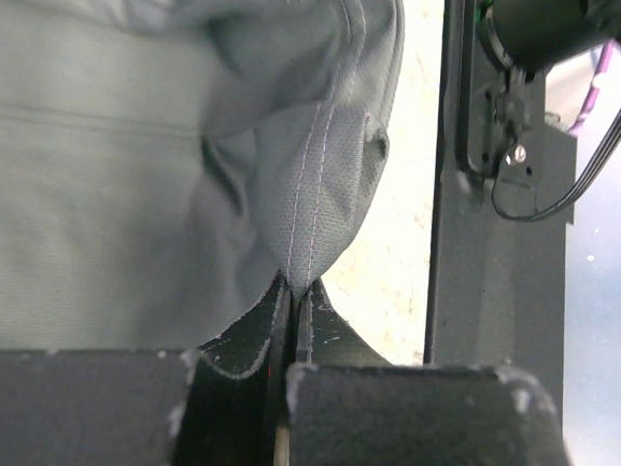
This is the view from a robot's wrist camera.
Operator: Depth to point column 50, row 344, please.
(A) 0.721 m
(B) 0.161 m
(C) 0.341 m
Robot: B
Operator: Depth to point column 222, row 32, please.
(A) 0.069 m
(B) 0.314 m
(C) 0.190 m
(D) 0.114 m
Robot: C
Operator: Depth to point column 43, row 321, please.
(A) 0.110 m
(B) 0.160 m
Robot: B
